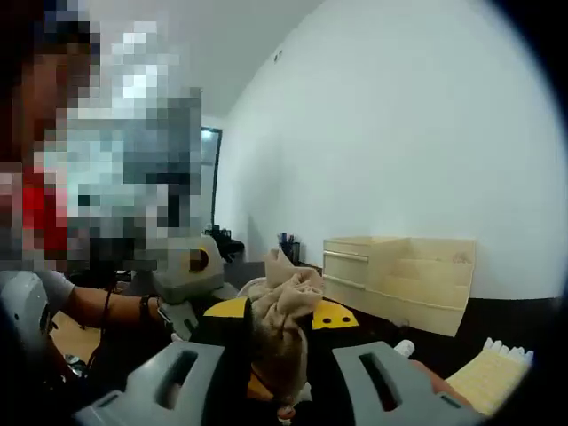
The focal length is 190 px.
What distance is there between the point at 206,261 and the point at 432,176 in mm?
541

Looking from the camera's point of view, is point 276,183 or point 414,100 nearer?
point 414,100

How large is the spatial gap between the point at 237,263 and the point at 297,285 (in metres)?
0.749

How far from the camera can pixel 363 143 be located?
0.581m

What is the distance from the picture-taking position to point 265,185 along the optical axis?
3.953 feet

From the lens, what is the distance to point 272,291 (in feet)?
0.316

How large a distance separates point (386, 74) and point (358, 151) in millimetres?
336

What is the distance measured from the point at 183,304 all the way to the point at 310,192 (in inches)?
28.82

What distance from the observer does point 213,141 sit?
100.95 inches

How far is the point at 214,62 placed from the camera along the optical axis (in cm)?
131.9

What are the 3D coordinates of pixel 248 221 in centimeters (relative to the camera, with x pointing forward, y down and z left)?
(144.6, 6.8, 26.7)

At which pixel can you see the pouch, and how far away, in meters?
(285, 311), 0.084 meters

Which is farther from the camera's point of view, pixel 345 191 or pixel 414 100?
pixel 345 191

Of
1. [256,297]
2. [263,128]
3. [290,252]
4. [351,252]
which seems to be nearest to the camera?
[256,297]

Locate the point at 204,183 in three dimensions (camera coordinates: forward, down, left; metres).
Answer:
(2.522, -0.424, 1.120)

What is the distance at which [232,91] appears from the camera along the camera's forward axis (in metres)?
1.833

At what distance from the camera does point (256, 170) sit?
1.346m

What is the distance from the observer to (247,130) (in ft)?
5.262

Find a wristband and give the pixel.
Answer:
[141,306]
